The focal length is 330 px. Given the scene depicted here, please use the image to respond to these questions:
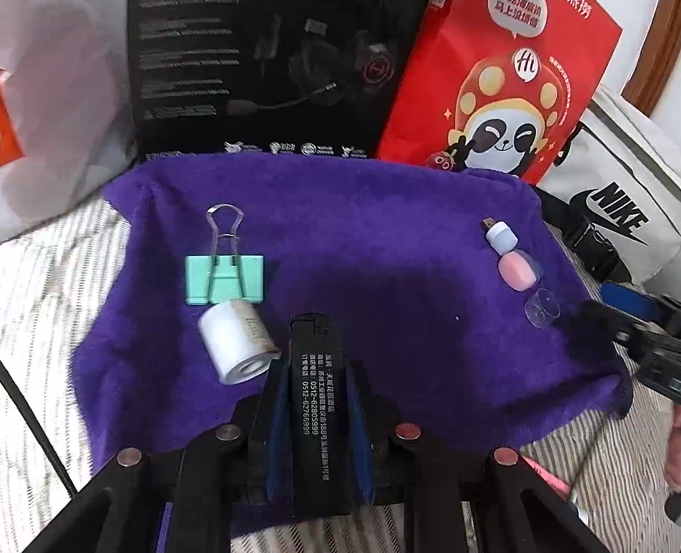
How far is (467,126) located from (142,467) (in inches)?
12.32

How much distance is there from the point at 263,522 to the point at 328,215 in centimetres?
19.5

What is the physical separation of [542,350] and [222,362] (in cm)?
22.3

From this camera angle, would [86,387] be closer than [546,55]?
Yes

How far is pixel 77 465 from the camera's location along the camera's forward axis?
10.0 centimetres

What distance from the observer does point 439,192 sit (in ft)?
0.851

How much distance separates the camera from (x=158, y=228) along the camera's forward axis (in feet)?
0.539

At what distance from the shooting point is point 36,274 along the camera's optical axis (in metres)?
0.149

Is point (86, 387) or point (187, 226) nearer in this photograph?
point (86, 387)

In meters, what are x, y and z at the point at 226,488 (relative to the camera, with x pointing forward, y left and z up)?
(0.061, 0.026, -0.050)

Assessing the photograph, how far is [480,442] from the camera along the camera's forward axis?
0.157 metres

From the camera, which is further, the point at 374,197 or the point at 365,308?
the point at 374,197

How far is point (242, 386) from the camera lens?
146 mm

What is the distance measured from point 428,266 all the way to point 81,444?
0.804 feet

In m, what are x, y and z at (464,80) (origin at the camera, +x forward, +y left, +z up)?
(0.219, -0.105, 0.161)

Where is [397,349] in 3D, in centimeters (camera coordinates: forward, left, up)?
(18.3, -3.3, -4.2)

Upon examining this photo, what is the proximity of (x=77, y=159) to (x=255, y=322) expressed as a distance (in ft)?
0.591

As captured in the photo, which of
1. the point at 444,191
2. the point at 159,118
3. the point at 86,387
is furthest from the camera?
the point at 444,191

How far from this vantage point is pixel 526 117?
25.5 cm

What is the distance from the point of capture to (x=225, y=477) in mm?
63

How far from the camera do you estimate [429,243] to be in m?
0.245

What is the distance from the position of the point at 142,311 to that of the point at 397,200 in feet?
0.652

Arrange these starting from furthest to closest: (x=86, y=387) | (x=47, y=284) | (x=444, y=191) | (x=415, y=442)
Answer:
1. (x=444, y=191)
2. (x=47, y=284)
3. (x=86, y=387)
4. (x=415, y=442)
